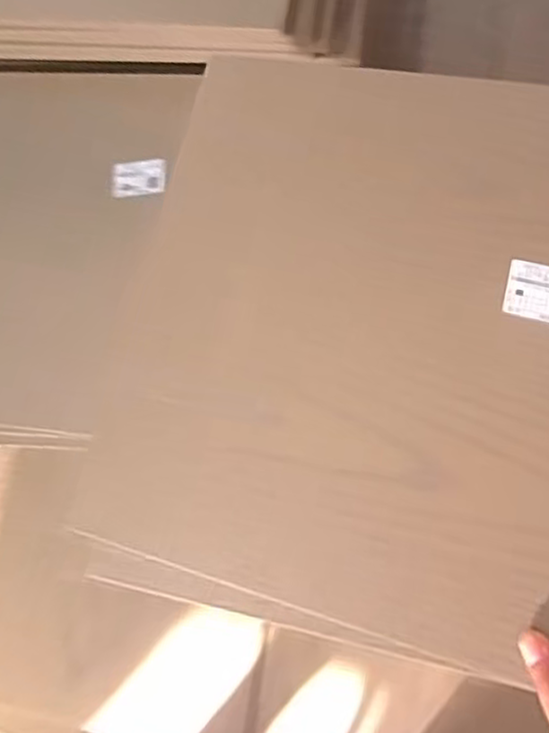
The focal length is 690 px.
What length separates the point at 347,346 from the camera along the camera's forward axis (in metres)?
0.540

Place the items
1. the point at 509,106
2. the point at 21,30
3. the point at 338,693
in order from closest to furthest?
1. the point at 509,106
2. the point at 21,30
3. the point at 338,693

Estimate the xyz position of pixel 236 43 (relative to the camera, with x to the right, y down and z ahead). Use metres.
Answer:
(-0.044, -0.354, 0.711)

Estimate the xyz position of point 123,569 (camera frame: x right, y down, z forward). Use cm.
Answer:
(-10.6, 13.7, 60.9)

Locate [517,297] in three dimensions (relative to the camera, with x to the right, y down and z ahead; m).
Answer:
(0.180, -0.052, 0.497)

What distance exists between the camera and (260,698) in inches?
39.69

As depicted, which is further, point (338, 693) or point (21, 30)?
point (338, 693)

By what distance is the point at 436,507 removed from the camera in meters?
0.512

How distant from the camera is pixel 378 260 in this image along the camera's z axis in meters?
0.535

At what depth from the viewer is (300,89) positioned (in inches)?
21.99

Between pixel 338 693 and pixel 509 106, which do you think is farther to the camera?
pixel 338 693

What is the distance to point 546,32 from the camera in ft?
2.497

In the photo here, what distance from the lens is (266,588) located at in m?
0.561

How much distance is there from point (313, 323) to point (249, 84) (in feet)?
0.717

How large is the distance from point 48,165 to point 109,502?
416 millimetres

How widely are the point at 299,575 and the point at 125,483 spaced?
152mm

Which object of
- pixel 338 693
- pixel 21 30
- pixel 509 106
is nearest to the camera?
pixel 509 106

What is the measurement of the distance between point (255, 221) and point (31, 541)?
1.957 feet

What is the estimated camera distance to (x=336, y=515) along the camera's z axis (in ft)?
1.755

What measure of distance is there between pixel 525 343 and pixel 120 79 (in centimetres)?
57.7

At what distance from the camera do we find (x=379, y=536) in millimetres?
525

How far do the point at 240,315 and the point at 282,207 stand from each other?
3.71 inches

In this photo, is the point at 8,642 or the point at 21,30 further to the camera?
the point at 8,642
